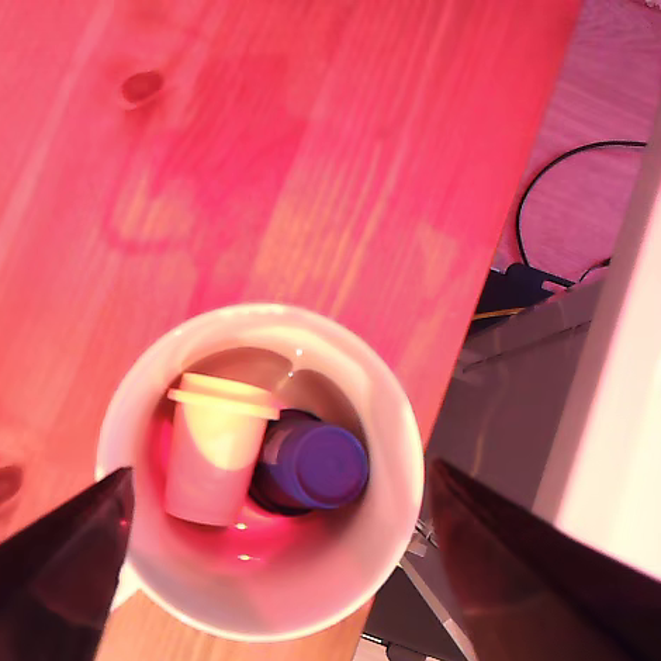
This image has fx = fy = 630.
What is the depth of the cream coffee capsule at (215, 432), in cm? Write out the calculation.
Actual span: about 4.2 cm
Edge pixels: (194, 522), (229, 380)
Span in the image = sqrt((229 - 194)^2 + (522 - 380)^2) = 146 px
Depth = focal length * actual span / span in the image = 630 * 4.2 / 146 = 18.1 cm
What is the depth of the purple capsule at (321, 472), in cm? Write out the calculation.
Actual span: about 3.3 cm
Edge pixels: (260, 454), (365, 485)
Span in the image = sqrt((365 - 260)^2 + (485 - 454)^2) = 109 px
Depth = focal length * actual span / span in the image = 630 * 3.3 / 109 = 19.1 cm
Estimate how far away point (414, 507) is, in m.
0.159
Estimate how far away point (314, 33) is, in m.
0.251
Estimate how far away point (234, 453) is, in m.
0.178
